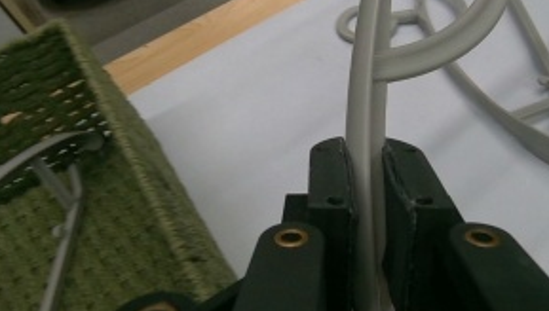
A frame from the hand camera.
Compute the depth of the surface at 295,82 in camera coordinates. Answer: 0.395 m
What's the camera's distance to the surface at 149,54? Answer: 0.480 m
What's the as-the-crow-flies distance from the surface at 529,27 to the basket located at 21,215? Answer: 0.477 m
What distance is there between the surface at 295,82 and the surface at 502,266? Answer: 0.347 m
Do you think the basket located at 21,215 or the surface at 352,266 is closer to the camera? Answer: The surface at 352,266
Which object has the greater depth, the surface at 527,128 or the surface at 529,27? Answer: The surface at 529,27
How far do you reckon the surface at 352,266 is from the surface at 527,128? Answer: 0.277 m
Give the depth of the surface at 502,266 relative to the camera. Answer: 0.060 m
